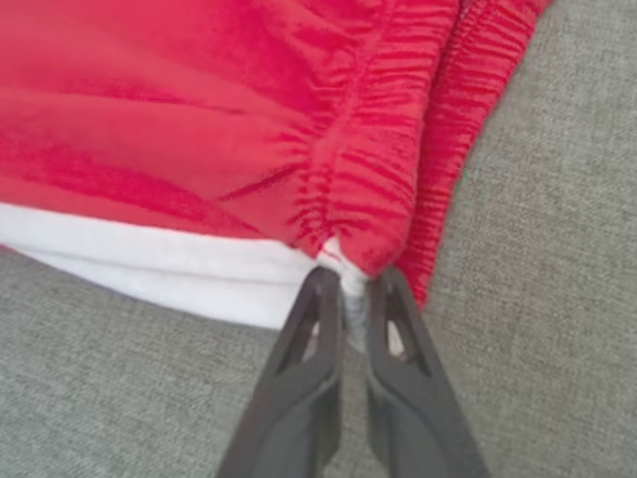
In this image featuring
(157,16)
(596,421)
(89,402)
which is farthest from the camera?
(157,16)

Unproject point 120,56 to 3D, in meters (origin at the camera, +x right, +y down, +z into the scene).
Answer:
(-0.047, -0.043, 0.148)

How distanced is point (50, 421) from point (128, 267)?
3.5cm

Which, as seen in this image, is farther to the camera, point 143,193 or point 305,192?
point 143,193

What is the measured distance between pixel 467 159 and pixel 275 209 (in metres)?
0.044

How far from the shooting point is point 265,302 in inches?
5.01

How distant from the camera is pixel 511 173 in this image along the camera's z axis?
0.427 ft

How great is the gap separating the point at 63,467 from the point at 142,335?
30mm

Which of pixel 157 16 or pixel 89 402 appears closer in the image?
pixel 89 402

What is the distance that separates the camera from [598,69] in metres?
0.136

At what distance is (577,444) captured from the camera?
111 millimetres

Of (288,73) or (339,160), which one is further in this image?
(288,73)

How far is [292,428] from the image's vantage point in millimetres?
71

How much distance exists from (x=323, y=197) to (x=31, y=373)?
0.076 metres

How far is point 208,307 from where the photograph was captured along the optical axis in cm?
13.2

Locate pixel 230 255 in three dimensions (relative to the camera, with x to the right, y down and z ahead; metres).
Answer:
(-0.018, 0.003, 0.128)

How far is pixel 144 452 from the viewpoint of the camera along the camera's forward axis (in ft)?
0.416

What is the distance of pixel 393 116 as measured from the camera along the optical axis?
0.125m

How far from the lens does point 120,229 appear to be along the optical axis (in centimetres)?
13.6

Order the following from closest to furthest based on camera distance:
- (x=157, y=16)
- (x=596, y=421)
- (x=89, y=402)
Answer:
(x=596, y=421) → (x=89, y=402) → (x=157, y=16)

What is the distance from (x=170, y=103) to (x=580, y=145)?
9.1cm

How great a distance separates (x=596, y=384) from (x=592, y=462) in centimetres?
1.4

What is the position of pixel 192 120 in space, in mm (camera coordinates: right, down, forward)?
(-27, -25, 133)
